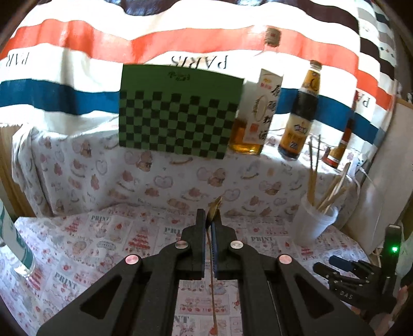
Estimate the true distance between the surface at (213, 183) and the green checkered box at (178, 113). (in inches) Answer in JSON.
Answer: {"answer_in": 6}
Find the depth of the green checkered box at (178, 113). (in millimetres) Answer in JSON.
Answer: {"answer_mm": 209}
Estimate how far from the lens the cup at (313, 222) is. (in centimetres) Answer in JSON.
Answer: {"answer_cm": 25}
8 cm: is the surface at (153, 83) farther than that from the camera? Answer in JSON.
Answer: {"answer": true}
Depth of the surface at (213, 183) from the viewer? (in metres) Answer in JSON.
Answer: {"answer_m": 0.29}
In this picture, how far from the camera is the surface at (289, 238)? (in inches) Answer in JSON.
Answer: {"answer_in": 12}
